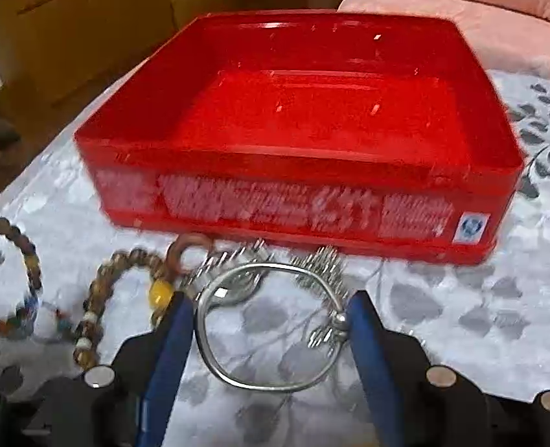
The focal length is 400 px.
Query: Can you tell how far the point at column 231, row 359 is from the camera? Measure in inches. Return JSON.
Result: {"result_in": 7.1}
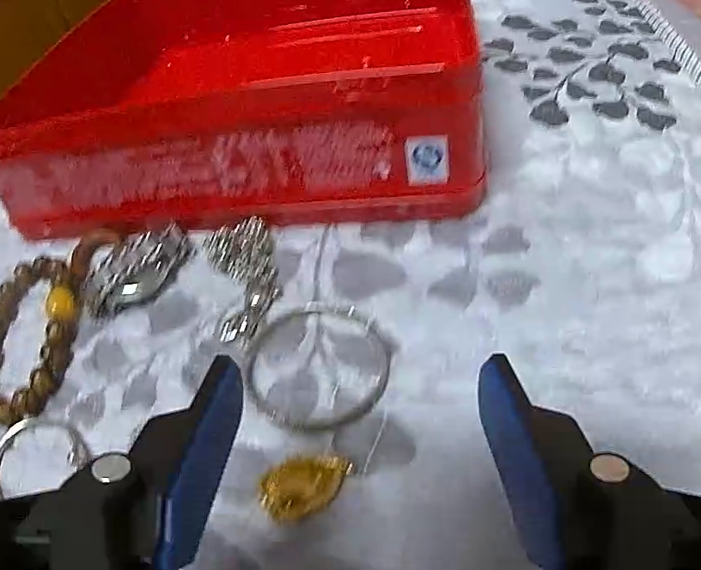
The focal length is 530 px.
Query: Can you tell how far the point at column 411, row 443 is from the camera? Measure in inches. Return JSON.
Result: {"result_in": 5.9}
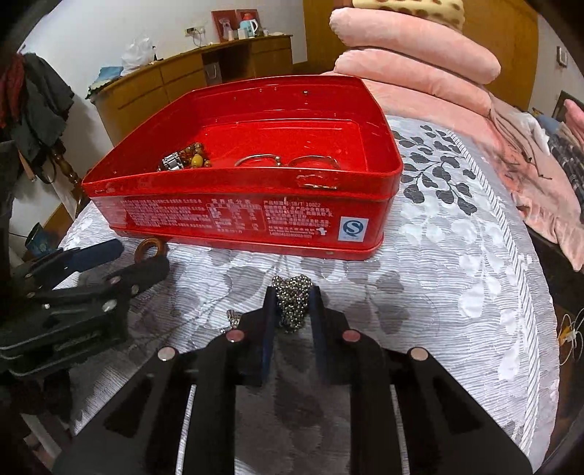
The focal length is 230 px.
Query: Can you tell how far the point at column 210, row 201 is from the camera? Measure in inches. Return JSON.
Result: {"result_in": 4.6}
